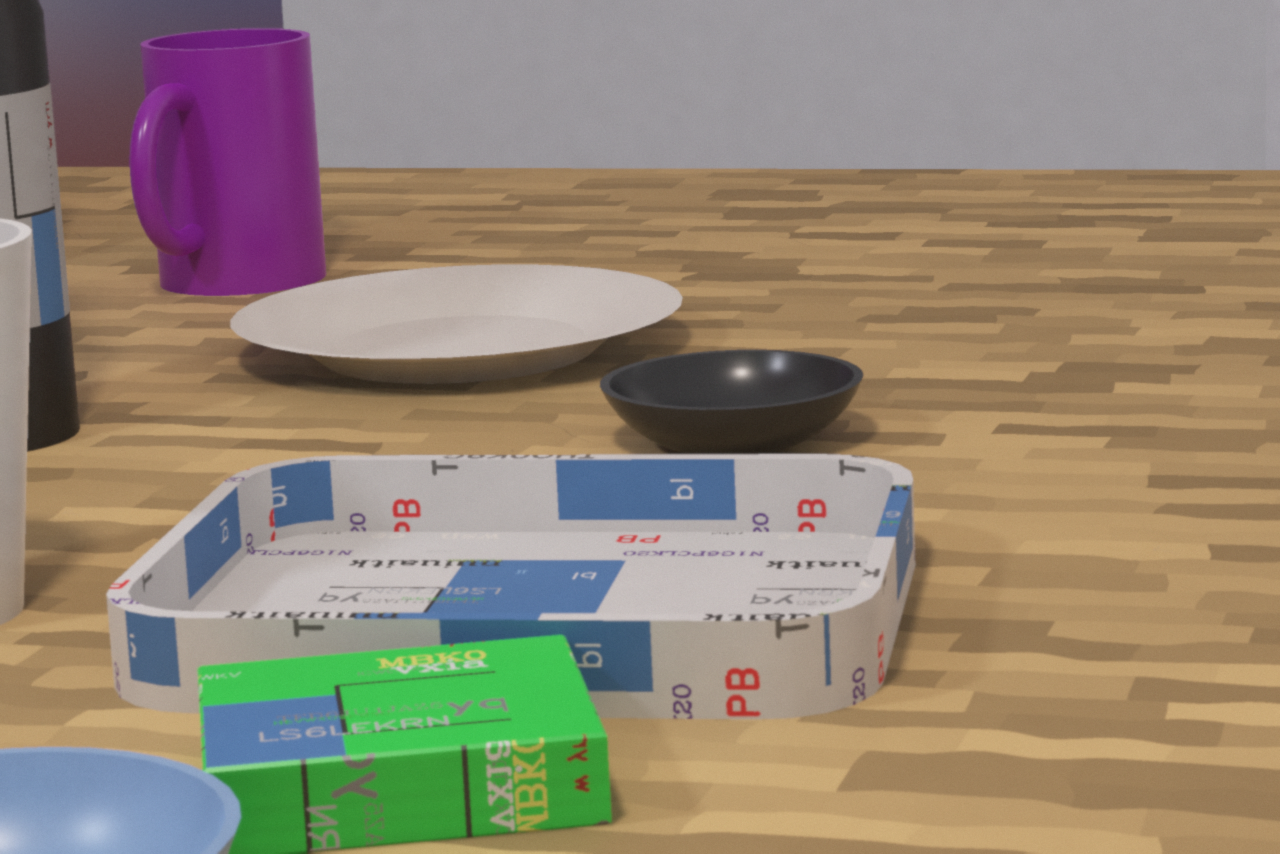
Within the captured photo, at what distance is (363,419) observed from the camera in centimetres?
107.5

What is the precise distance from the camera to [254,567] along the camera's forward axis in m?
0.90

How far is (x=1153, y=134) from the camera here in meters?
2.21

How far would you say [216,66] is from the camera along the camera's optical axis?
49.88 inches

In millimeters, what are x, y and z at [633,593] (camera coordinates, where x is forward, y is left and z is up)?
(857, 2, -44)

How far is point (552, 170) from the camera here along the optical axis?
1.55 m

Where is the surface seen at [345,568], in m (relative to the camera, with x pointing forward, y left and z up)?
(0.892, 0.080, -0.039)

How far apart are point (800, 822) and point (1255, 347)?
472 mm

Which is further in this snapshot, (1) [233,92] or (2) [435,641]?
(1) [233,92]

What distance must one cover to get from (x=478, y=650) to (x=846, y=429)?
11.79 inches

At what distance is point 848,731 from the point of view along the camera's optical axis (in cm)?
75.3

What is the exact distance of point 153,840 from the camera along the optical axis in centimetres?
66.7

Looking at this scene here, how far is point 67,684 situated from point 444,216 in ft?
2.14

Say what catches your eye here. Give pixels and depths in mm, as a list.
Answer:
- tray [541,564]: 888 mm
- bowl [732,389]: 1049 mm

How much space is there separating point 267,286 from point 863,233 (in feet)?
0.82

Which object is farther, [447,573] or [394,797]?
[447,573]

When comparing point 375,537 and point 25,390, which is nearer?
point 25,390

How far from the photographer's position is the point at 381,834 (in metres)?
0.69
